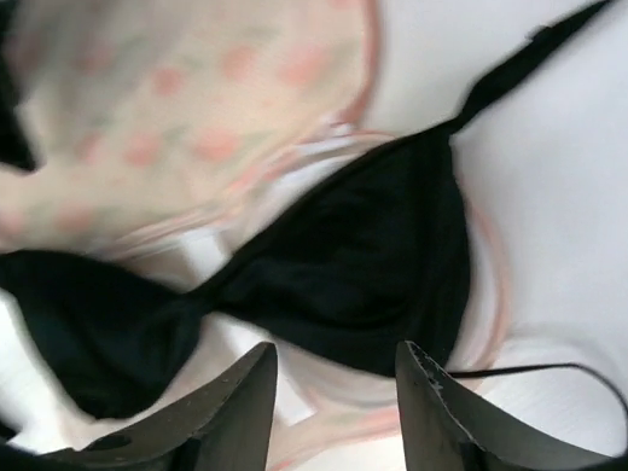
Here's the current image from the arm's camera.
Q1. A person stands opposite the camera, facing it. Is 'reach left from the bra @ (359, 271)' the right advice for getting the strap @ (519, 65)?
A1. Yes

Q2. Reading this image like a line of English text, which would you reach first, the strap @ (519, 65) or the bra @ (359, 271)?
A2. The bra

